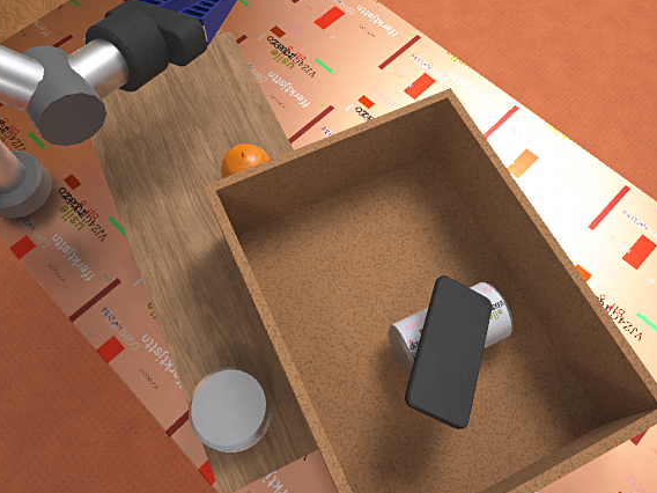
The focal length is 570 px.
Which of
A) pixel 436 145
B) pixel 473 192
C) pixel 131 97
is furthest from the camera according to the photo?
pixel 131 97

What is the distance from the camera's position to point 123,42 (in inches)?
21.99

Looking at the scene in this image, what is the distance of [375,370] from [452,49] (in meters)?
1.264

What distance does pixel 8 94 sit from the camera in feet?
1.665

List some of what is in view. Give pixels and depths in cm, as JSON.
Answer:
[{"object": "phone", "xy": [449, 353], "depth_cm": 54.9}, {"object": "can", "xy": [230, 410], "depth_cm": 59.0}]

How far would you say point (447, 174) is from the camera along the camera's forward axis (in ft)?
2.400

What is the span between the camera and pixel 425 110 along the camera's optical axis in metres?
0.649

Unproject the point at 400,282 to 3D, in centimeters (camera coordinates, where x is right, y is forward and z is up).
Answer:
(8.7, 67.9, -4.4)

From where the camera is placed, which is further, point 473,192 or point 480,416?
point 473,192

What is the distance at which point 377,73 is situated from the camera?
816 millimetres

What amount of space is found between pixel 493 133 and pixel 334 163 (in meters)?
0.250

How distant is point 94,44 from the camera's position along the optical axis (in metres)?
0.561

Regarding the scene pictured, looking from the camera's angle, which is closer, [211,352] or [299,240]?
[211,352]

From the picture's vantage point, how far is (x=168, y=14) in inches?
23.77

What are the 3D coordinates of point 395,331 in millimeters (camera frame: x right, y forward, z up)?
(70, 598, -90)

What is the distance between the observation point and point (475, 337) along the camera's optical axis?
567 mm

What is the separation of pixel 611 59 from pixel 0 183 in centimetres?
158.4

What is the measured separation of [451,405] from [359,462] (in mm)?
133
